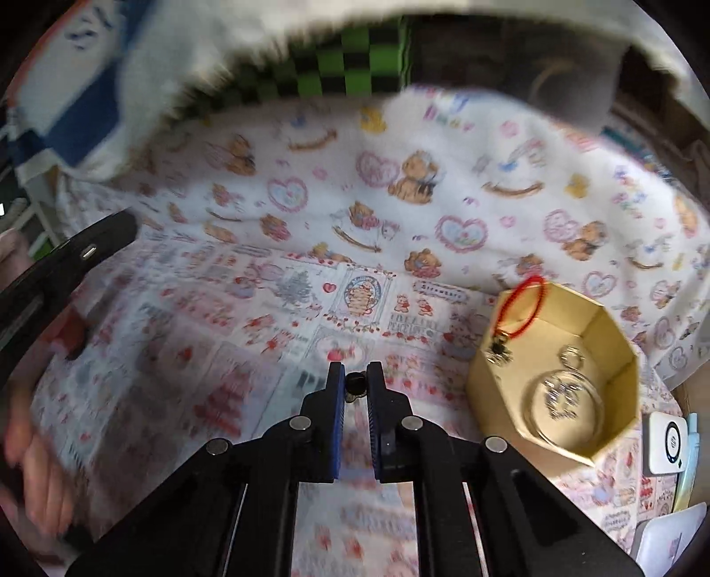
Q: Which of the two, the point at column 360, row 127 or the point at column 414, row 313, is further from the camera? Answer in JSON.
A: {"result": "point at column 414, row 313"}
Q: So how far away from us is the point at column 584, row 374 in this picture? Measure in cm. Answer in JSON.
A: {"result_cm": 14.2}
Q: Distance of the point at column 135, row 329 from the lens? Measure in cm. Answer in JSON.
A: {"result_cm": 18.6}
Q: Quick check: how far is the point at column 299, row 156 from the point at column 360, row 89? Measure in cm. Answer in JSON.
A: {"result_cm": 7.3}
